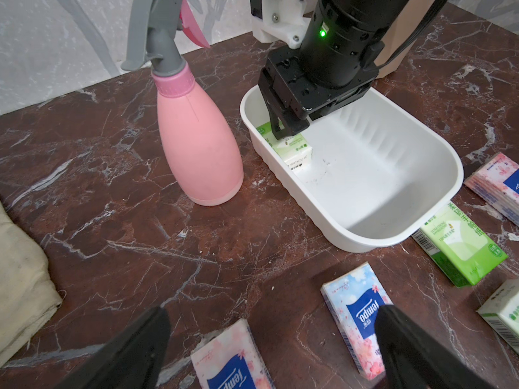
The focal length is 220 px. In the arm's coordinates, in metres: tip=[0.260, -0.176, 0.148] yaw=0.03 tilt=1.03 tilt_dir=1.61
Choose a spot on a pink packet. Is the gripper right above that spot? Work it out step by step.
Pink packet: pixel (228, 362)
Going straight down, the gripper lands at: (275, 328)
Offset right in the image ≈ -0.039 m
Offset up in the image ≈ -0.024 m
Image right, in the arm's axes = (cos(yaw), sin(yaw)) = (cos(0.03), sin(0.03)) = (1.000, 0.030)
Image up, in the arm's axes = (-sin(yaw), cos(yaw)) = (-0.030, 1.000)
Move = offset right × image right + offset up × image up = -0.039 × (1.000, 0.030) + (-0.024) × (-0.030, 1.000) = (-0.038, -0.025) m
Target = tip + move = (0.260, -0.176) + (-0.038, -0.025) = (0.222, -0.201) m
Distance to move = √((-0.038)² + (-0.025)²) = 0.045 m
Lined up (within 0.02 m)? 0.045 ≥ 0.02, so no
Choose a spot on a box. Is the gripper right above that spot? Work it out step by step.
Box: pixel (355, 295)
Going straight down, the gripper lands at: (275, 328)
Offset right in the image ≈ 0.075 m
Offset up in the image ≈ 0.024 m
Image right, in the arm's axes = (cos(yaw), sin(yaw)) = (cos(0.03), sin(0.03)) = (1.000, 0.030)
Image up, in the arm's axes = (-sin(yaw), cos(yaw)) = (-0.030, 1.000)
Move = offset right × image right + offset up × image up = 0.075 × (1.000, 0.030) + 0.024 × (-0.030, 1.000) = (0.074, 0.026) m
Target = tip + move = (0.260, -0.176) + (0.074, 0.026) = (0.334, -0.150) m
Distance to move = √(0.074² + 0.026²) = 0.078 m
Lined up (within 0.02 m)? 0.078 ≥ 0.02, so no
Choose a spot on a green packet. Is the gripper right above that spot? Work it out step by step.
Green packet: pixel (464, 252)
Going straight down, the gripper lands at: (275, 328)
Offset right in the image ≈ 0.189 m
Offset up in the image ≈ 0.059 m
Image right, in the arm's axes = (cos(yaw), sin(yaw)) = (cos(0.03), sin(0.03)) = (1.000, 0.030)
Image up, in the arm's axes = (-sin(yaw), cos(yaw)) = (-0.030, 1.000)
Move = offset right × image right + offset up × image up = 0.189 × (1.000, 0.030) + 0.059 × (-0.030, 1.000) = (0.187, 0.065) m
Target = tip + move = (0.260, -0.176) + (0.187, 0.065) = (0.447, -0.111) m
Distance to move = √(0.187² + 0.065²) = 0.198 m
Lined up (within 0.02 m)? 0.198 ≥ 0.02, so no
